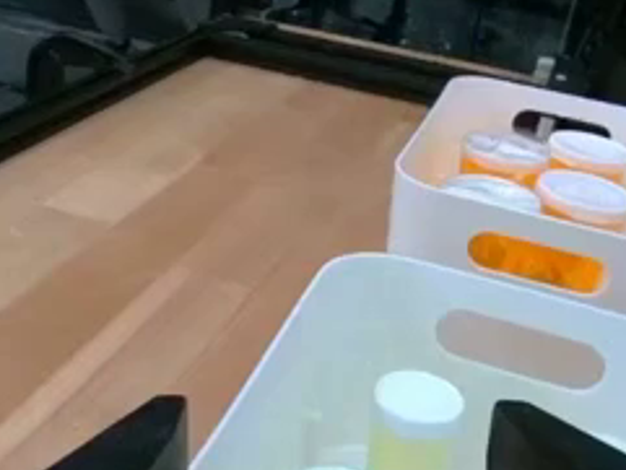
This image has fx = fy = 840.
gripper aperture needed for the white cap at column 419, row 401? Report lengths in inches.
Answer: 1.0 in.
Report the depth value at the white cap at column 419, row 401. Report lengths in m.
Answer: 0.252 m.
